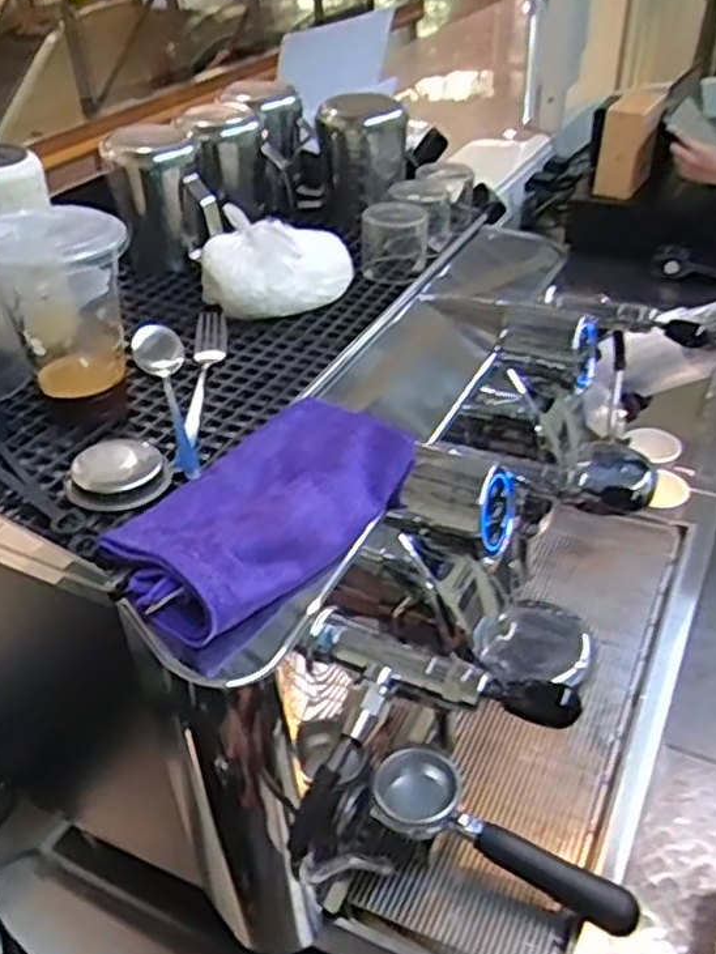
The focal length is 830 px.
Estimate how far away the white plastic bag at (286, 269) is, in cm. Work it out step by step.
Edge pixels: (199, 263), (353, 263)
Physical size across the view ≈ 13.8 cm
Apparent size = 353 − 199 = 154 px
Depth = focal length × physical size ÷ apparent size = 830 × 13.8 ÷ 154 = 74.4 cm
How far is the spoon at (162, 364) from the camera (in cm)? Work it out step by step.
Edge pixels: (142, 325), (200, 472)
Physical size across the view ≈ 11.7 cm
Apparent size = √((200 − 142)² + (472 − 325)²) = 158 px
Depth = focal length × physical size ÷ apparent size = 830 × 11.7 ÷ 158 = 61.5 cm
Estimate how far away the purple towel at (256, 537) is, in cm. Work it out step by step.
Edge pixels: (139, 611), (403, 430)
Physical size across the view ≈ 20.1 cm
Apparent size = √((403 − 139)² + (611 − 430)²) = 320 px
Depth = focal length × physical size ÷ apparent size = 830 × 20.1 ÷ 320 = 52.1 cm
